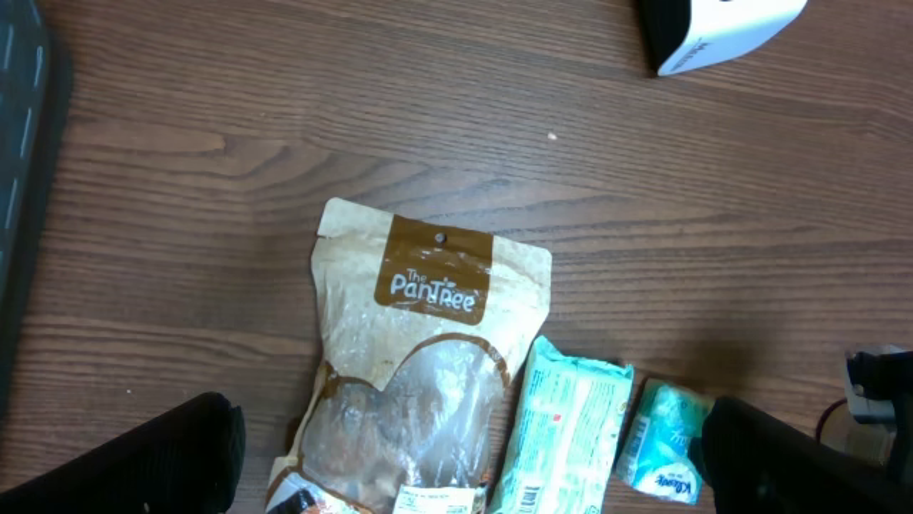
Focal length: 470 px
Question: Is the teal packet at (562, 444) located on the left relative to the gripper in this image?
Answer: Nope.

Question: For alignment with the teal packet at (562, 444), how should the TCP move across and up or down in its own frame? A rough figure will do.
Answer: Right by 7 cm, then down by 17 cm.

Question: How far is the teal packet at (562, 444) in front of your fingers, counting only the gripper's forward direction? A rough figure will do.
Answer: 15 cm.

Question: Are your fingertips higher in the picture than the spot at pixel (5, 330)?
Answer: Nope.

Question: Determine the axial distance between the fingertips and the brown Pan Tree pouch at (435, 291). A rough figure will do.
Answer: 18 cm.

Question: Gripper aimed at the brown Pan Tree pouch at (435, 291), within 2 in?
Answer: Nope.

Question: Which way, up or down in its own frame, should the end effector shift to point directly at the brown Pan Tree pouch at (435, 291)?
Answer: Down.

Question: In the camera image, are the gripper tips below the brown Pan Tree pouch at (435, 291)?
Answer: Yep.

